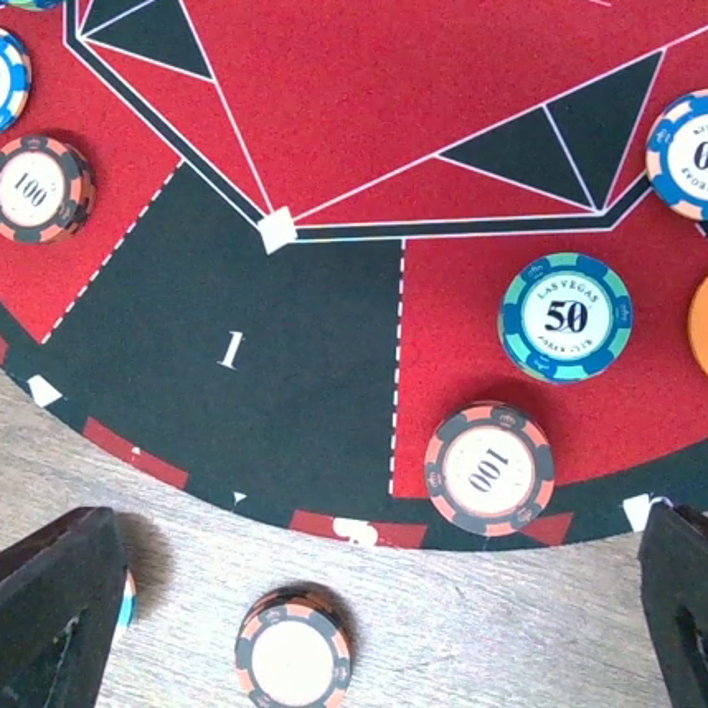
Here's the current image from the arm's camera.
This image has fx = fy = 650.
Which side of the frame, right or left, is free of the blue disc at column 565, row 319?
left
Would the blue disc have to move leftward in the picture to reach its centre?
yes
